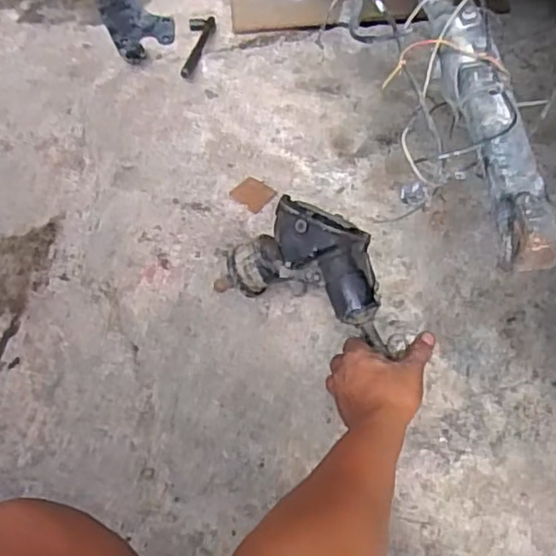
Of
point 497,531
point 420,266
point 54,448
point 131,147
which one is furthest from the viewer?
point 131,147

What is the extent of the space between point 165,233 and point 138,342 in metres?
0.15

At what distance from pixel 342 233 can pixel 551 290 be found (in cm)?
33.0

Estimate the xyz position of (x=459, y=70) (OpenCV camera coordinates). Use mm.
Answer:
(157, -180, 549)

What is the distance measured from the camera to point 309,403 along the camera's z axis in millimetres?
713

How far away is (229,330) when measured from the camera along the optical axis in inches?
29.87

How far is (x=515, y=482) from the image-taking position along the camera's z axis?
0.67 meters

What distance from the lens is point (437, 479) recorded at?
2.206ft

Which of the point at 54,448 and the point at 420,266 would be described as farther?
the point at 420,266

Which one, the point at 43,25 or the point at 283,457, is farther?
the point at 43,25

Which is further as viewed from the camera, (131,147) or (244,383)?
(131,147)

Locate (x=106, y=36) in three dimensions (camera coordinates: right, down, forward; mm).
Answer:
(-320, -451, 1164)

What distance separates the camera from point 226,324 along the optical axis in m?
0.76

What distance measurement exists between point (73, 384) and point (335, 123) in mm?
548

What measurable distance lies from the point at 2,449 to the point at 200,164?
1.547ft

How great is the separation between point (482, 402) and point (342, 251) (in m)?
0.25

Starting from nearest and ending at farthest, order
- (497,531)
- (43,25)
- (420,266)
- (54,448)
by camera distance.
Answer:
(497,531) < (54,448) < (420,266) < (43,25)

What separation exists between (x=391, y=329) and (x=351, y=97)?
42.7cm

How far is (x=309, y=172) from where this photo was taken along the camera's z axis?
91.7 centimetres

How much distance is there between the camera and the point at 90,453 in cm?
70.5

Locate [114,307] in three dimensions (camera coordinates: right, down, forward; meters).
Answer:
(-0.215, 0.039, 0.809)

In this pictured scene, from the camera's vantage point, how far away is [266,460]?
0.68 metres

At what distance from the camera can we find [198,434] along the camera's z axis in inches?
27.32
